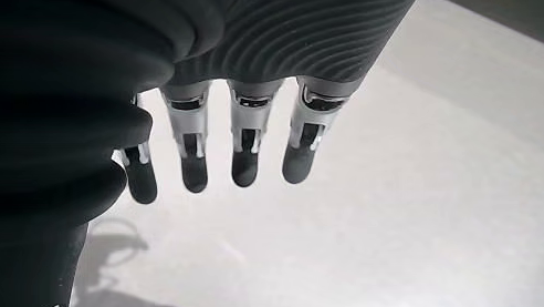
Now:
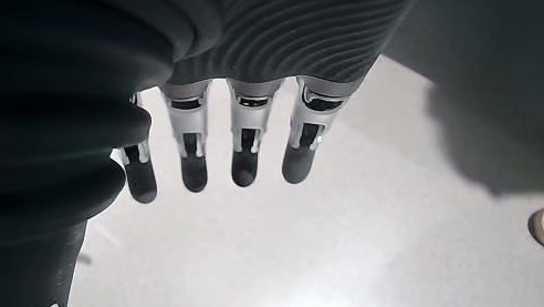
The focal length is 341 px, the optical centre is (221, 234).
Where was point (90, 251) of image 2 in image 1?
[218, 254]
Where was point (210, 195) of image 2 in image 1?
[352, 209]
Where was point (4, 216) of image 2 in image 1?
on the gripper
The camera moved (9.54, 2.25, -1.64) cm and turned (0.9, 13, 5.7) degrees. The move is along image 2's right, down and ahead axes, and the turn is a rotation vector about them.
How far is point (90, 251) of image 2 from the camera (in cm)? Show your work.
Same point in image 1: (218, 254)
Lens distortion: small
Corrected for the turn = (218, 254) rotated by (-0.9, -13, -5.7) degrees = (142, 264)
Shift in x = 142 - 90 = 52 px
Pixels from centre = 142 - 221 = -79 px
Depth = (focal length · move right - pixels from centre · move ahead) / shift = (341 · 9.54 - (-79) · (-1.64)) / 52 = (3253.14 - 129.56) / 52 = 3123.58 / 52 = 60.1 cm
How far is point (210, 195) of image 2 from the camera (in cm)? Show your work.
Same point in image 1: (352, 209)
Lens distortion: small
Corrected for the turn = (352, 209) rotated by (-0.9, -13, -5.7) degrees = (266, 207)
Shift in x = 266 - 210 = 56 px
Pixels from centre = 266 - 221 = 45 px
Depth = (focal length · move right - pixels from centre · move ahead) / shift = (341 · 9.54 - 45 · (-1.64)) / 56 = (3253.14 - (-73.8)) / 56 = 3326.94 / 56 = 59.4 cm
